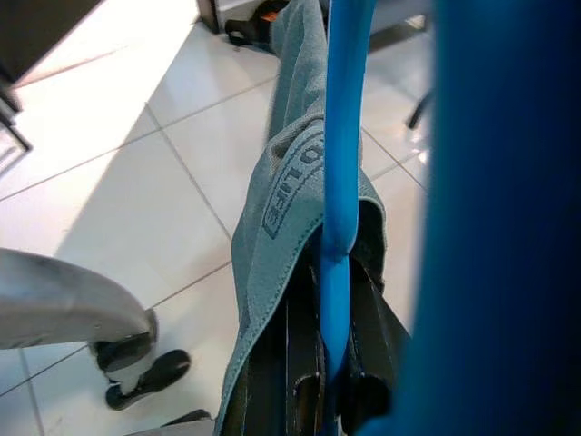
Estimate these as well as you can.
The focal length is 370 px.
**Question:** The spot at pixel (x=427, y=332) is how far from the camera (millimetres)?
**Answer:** 60 mm

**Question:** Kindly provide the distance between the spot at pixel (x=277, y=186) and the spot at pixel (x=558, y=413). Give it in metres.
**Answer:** 0.074 m

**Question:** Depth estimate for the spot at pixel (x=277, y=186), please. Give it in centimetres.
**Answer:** 10.1 cm

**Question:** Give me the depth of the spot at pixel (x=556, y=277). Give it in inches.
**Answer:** 2.1 in

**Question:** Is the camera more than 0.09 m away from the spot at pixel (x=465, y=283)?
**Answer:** no

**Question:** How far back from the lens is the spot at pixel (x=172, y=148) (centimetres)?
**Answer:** 115.2 cm

